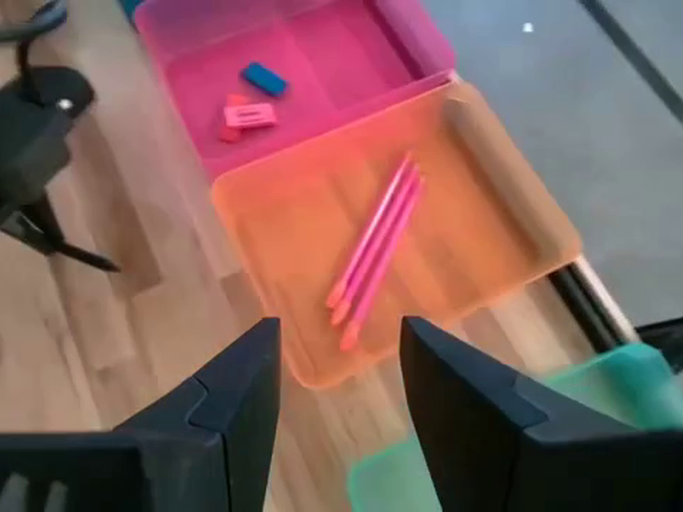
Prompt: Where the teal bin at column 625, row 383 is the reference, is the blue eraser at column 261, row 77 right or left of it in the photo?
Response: Left.

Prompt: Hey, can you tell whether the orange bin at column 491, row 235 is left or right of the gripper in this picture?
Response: Right.

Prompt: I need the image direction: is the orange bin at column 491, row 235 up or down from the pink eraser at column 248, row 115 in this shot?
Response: Down.

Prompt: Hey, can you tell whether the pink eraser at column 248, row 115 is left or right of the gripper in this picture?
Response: Left.

